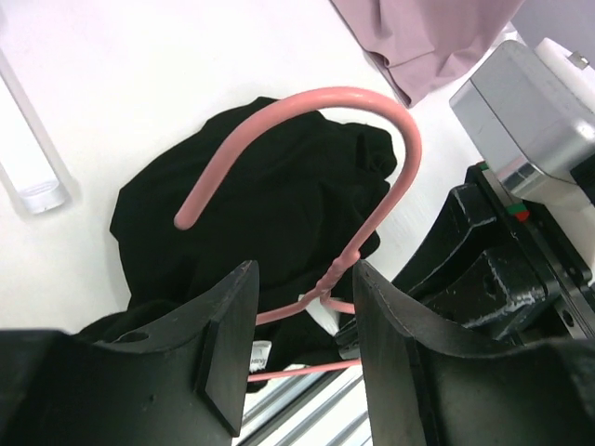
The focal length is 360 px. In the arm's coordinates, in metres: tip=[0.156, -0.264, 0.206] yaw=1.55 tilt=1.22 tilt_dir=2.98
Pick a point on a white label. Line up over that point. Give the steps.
White label: at (261, 347)
Spot straight below the gripper: (231, 309)
Offset right in the image ≈ 0.015 m
Offset up in the image ≈ -0.032 m
Image right, in the arm's axes = (cos(yaw), sin(yaw)) = (cos(1.55), sin(1.55)) = (0.021, 1.000)
Image up, in the arm's axes = (-sin(yaw), cos(yaw)) = (-1.000, 0.021)
Move = offset right × image right + offset up × image up = 0.015 × (0.021, 1.000) + (-0.032) × (-1.000, 0.021) = (0.032, 0.014) m
New position = tip + move = (0.156, -0.264) + (0.032, 0.014) = (0.188, -0.250) m
Distance to move = √(0.032² + 0.014²) = 0.035 m
Lined up already (within 0.02 m)? 0.035 ≥ 0.02, so no
